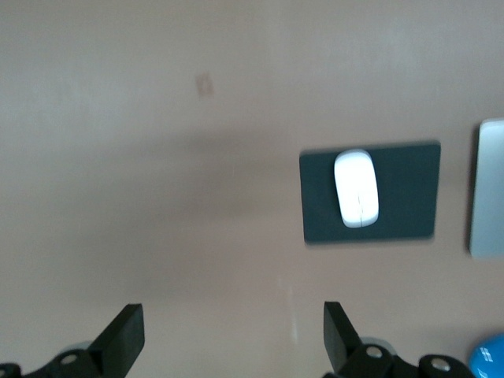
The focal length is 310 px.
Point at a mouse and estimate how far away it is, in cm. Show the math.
Pixel: (354, 167)
Opposite edges: (336, 191), (376, 185)
Apparent size = √((376 − 336)² + (191 − 185)²) = 40 px
True size ≈ 5.9 cm
Distance from the camera = focal length × true size / apparent size = 310 × 5.9 / 40 = 45.7 cm
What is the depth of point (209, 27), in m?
0.424
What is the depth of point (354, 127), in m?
0.448
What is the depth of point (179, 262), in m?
0.554
